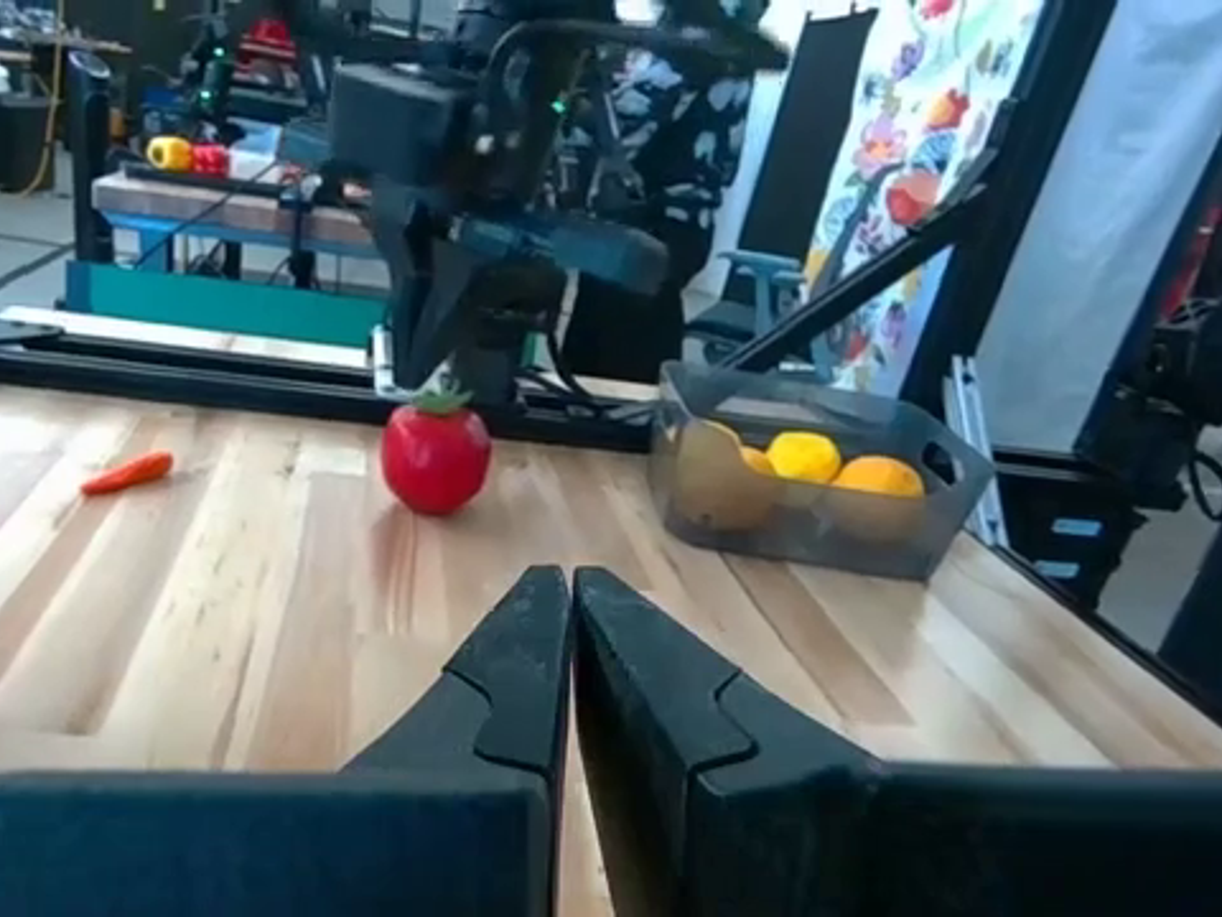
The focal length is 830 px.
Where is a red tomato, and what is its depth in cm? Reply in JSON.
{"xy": [434, 444], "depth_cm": 48.5}
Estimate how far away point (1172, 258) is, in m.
2.310
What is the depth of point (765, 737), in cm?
6.2
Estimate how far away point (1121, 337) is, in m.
2.435
